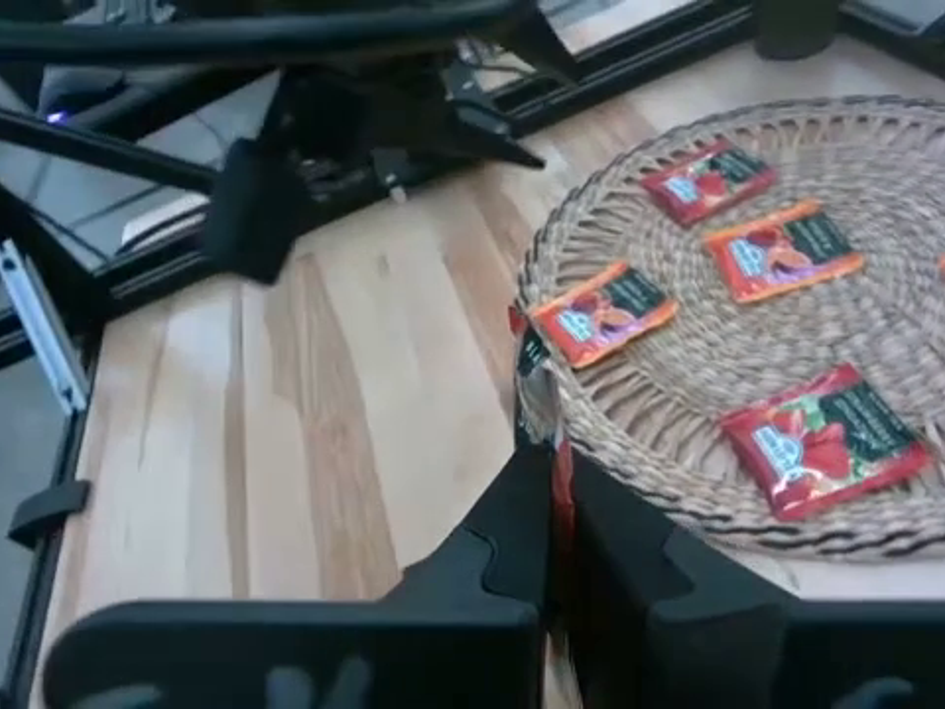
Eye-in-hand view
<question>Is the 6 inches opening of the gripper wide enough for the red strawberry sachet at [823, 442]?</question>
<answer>yes</answer>
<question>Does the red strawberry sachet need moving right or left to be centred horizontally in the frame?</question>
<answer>left</answer>
